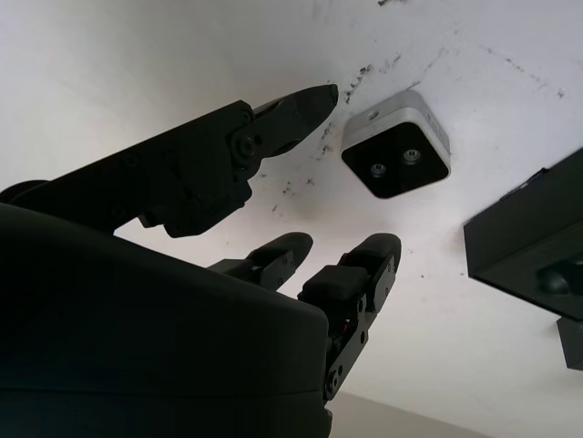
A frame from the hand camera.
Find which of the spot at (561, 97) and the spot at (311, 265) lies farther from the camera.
the spot at (311, 265)
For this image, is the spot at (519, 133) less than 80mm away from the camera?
no
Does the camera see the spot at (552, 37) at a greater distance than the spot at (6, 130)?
no
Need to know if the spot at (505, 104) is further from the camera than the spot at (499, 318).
no
